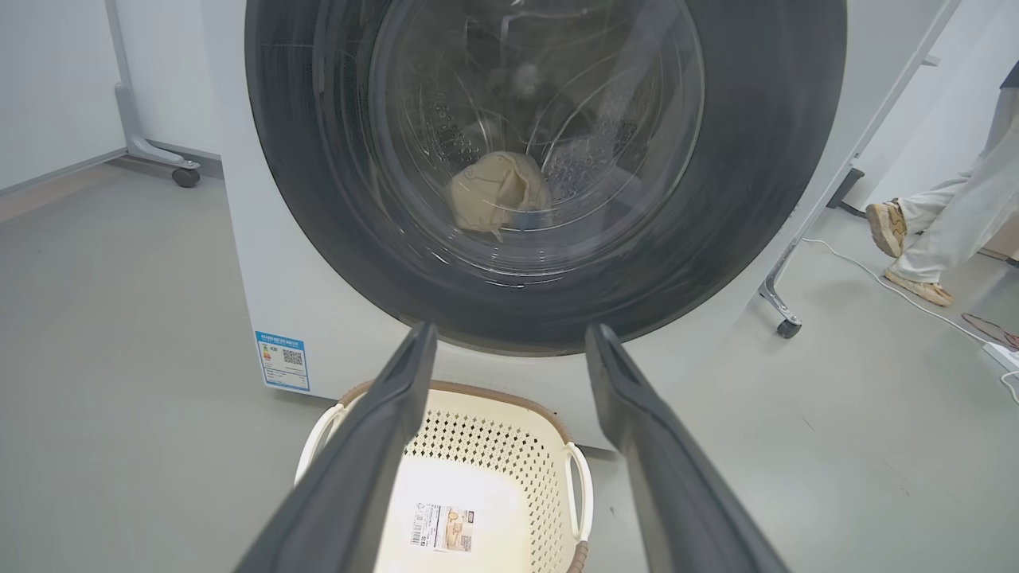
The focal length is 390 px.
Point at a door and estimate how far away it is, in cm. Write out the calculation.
Pixel: (756, 200)
Opposite edges: (272, 178), (810, 178)
Apparent size = 810 - 272 = 538 px
Real size ≈ 47.2 cm
Depth = focal length · real size / apparent size = 390 · 47.2 / 538 = 34.2 cm
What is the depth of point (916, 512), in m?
0.678
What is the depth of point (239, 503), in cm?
47.0
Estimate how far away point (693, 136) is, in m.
0.351
